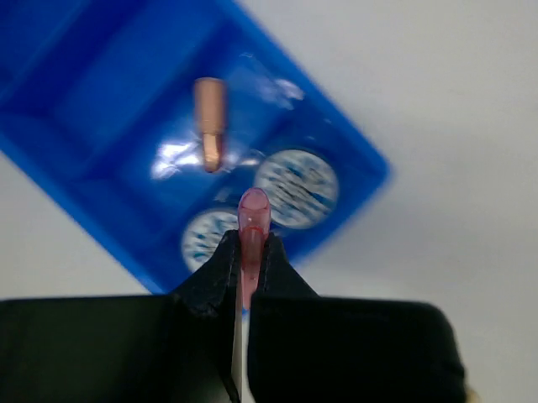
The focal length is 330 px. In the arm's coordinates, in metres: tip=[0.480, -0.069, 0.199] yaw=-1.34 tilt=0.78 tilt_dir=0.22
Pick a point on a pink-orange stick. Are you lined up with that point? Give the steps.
Pink-orange stick: pixel (249, 237)
Spot straight below the gripper: (261, 203)
Offset right in the image: about -0.003 m
Offset up in the image: about 0.007 m (measured in the arm's xy plane; from this camera angle, the point appears below the landing spot)
Image right, in the arm's axes = (cos(yaw), sin(yaw)) = (cos(-1.34), sin(-1.34)) = (0.229, -0.973)
Image up, in the arm's axes = (-sin(yaw), cos(yaw)) = (0.973, 0.229)
Move = offset right * image right + offset up * image up = -0.003 * (0.229, -0.973) + 0.007 * (0.973, 0.229) = (0.006, 0.005) m
Target = tip + move = (0.480, -0.069) + (0.006, 0.005) = (0.486, -0.064) m
Length of the move = sqrt(0.006^2 + 0.005^2) = 0.008 m
Lined up (within 0.02 m)? 0.008 < 0.02, so yes
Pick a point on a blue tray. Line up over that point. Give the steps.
Blue tray: pixel (99, 73)
Spot straight below the gripper: (261, 203)
Offset right in the image: about -0.154 m
Offset up in the image: about 0.122 m
Image right, in the arm's axes = (cos(yaw), sin(yaw)) = (cos(-1.34), sin(-1.34)) = (0.229, -0.973)
Image up, in the arm's axes = (-sin(yaw), cos(yaw)) = (0.973, 0.229)
Move = offset right * image right + offset up * image up = -0.154 * (0.229, -0.973) + 0.122 * (0.973, 0.229) = (0.083, 0.178) m
Target = tip + move = (0.480, -0.069) + (0.083, 0.178) = (0.563, 0.109) m
Length of the move = sqrt(0.083^2 + 0.178^2) = 0.196 m
Lined up before moving (within 0.02 m)? 0.196 >= 0.02, so no
